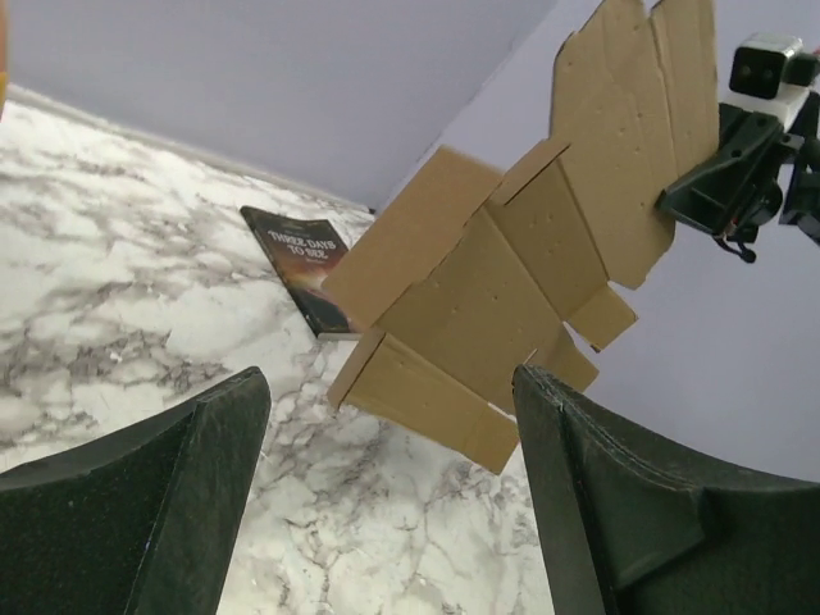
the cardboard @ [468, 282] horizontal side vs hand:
Right
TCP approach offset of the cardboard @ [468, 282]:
5.1 in
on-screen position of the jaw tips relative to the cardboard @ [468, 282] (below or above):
Below
